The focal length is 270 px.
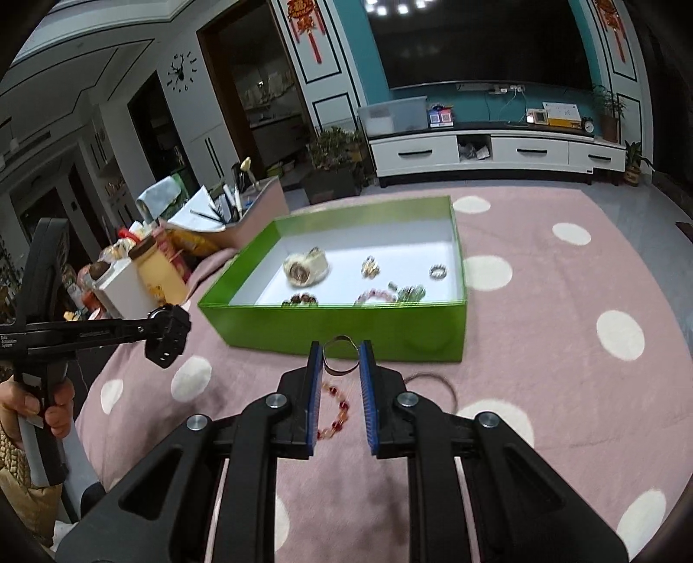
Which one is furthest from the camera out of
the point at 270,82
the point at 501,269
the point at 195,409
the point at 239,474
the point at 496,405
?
the point at 270,82

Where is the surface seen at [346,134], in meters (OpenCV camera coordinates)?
(0.025, -1.106, 1.797)

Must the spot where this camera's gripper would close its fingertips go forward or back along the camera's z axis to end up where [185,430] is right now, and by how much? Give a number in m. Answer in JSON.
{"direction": "back", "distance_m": 0.073}

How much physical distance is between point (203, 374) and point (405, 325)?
25.0 cm

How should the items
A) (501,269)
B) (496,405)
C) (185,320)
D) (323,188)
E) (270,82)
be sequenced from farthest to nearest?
1. (270,82)
2. (323,188)
3. (501,269)
4. (185,320)
5. (496,405)

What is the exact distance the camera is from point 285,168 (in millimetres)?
3303

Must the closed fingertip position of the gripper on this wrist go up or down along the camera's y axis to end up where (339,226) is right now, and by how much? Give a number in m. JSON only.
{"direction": "up", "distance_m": 0.118}

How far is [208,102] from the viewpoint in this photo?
80.01 inches

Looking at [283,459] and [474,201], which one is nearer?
[283,459]

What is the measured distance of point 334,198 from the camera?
72.91 inches

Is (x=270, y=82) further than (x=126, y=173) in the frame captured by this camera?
Yes

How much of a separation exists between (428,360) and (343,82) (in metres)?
2.161

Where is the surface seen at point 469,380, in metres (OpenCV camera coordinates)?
(0.108, 0.084, 0.197)

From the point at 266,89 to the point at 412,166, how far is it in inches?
126.15

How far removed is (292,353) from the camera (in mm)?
276

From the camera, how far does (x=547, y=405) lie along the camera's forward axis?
0.491 feet

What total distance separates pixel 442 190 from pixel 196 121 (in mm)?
2938

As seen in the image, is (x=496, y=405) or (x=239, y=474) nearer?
(x=239, y=474)

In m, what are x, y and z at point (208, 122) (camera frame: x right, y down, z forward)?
(-1.422, -1.682, 2.194)

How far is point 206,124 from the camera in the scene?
2.218 metres

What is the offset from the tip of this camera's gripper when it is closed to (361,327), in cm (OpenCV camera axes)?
(1.4, 0.0, 8.3)

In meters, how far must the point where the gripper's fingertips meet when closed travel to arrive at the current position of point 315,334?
0.111

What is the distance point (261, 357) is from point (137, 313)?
0.345 metres

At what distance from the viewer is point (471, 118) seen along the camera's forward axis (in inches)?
61.13

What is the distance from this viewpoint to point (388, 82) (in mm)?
1546

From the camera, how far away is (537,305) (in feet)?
0.747

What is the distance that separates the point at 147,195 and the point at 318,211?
19.77 inches
